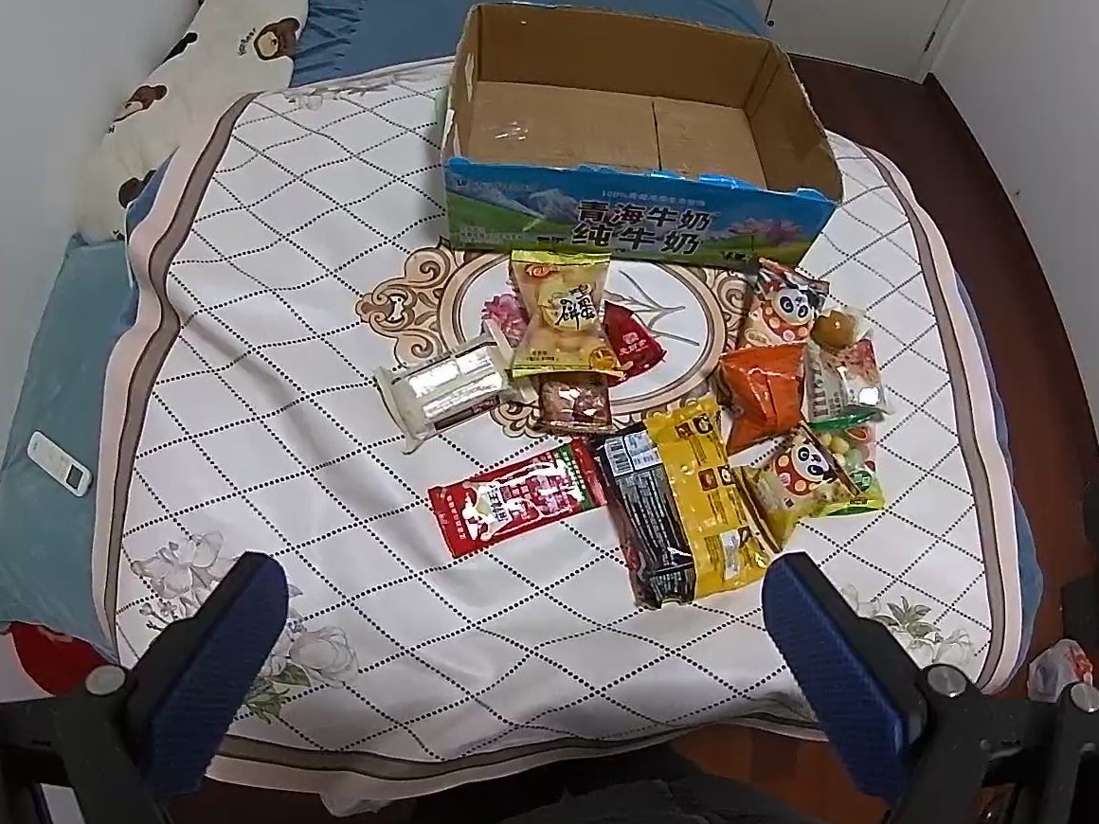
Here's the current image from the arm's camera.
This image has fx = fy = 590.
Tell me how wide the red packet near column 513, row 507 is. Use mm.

about 51 mm

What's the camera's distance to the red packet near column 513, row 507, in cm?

about 41.3 cm

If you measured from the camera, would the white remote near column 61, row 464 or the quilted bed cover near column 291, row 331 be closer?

the quilted bed cover

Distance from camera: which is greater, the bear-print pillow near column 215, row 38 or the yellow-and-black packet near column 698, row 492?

the bear-print pillow

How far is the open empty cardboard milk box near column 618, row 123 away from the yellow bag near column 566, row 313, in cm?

about 23.4 cm

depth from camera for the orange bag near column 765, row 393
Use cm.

about 42.6 cm

